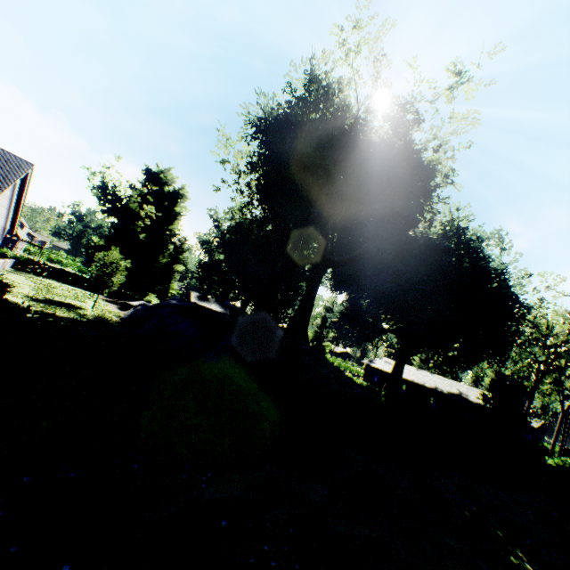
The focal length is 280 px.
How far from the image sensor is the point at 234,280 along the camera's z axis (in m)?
59.6

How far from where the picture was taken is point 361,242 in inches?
1382

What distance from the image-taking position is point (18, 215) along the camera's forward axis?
67.1 feet

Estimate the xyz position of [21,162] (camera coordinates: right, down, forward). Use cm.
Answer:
(-1623, -755, 1758)

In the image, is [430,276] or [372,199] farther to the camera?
[430,276]

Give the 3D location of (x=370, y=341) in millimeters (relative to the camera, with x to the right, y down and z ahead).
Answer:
(12311, 8186, 41250)

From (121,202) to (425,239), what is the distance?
4599 centimetres

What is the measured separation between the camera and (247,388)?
768 cm

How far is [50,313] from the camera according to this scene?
16.2 metres

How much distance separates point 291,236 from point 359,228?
8.61m

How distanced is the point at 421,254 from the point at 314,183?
45.4ft

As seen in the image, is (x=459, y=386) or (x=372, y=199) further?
(x=459, y=386)

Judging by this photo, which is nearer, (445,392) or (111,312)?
(111,312)

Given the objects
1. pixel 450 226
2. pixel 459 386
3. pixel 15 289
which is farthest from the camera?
pixel 459 386

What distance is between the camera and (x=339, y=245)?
1436 inches

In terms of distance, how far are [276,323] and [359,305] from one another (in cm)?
3599

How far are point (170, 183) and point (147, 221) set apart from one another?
35.1ft

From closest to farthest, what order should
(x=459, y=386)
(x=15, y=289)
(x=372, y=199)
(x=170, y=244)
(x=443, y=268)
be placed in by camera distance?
(x=15, y=289), (x=372, y=199), (x=443, y=268), (x=459, y=386), (x=170, y=244)

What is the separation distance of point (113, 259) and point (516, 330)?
43.0m

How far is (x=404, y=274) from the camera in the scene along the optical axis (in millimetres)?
31922

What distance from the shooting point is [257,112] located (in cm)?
2806

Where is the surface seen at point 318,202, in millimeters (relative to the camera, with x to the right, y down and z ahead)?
(2567, -6332, 21906)

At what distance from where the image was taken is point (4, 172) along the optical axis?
16188mm
